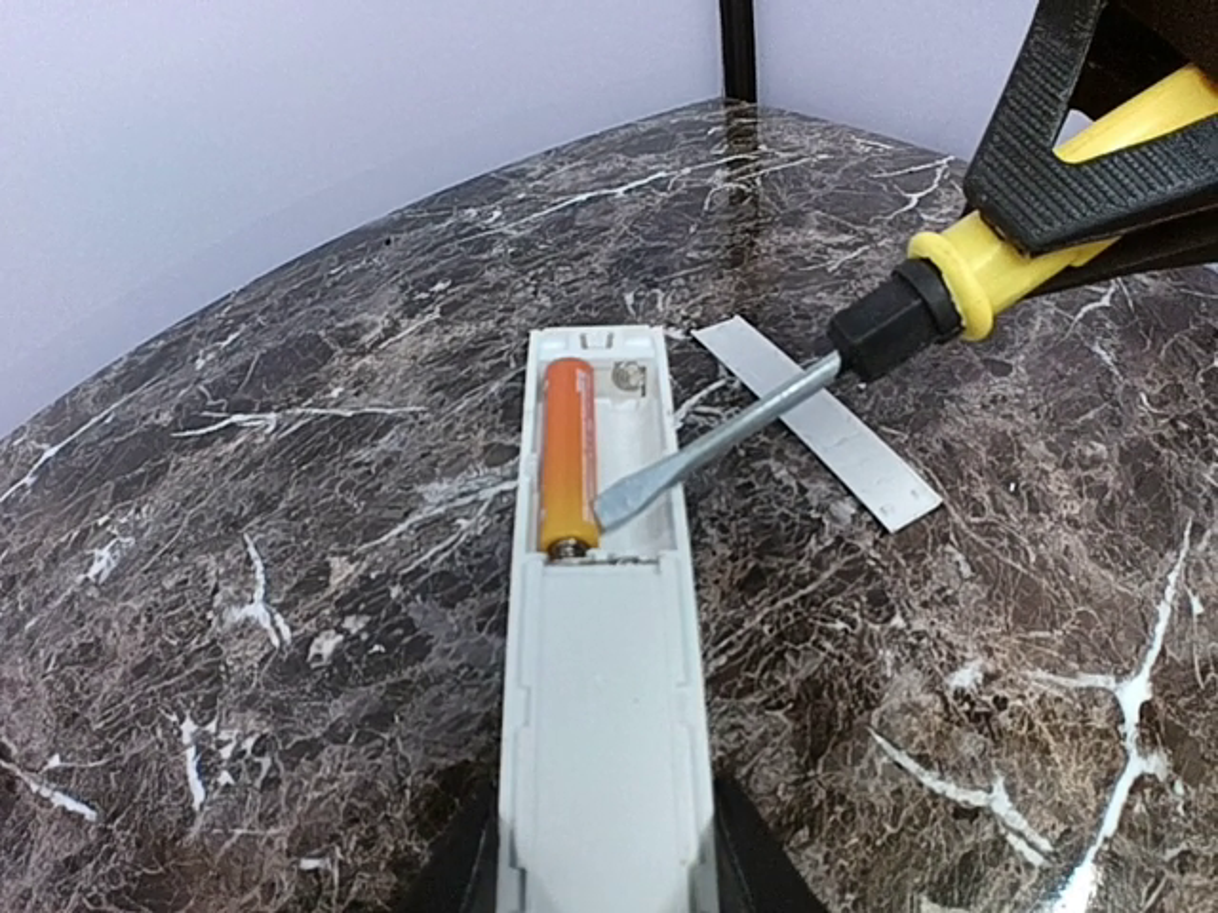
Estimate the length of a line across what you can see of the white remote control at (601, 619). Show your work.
Real size ≈ 2.8 cm
Edge pixels: (509, 619), (697, 619)
Size in pixels = 697 - 509 = 188 px
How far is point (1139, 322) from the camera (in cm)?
29.7
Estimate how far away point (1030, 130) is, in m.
0.07
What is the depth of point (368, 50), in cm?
46.1
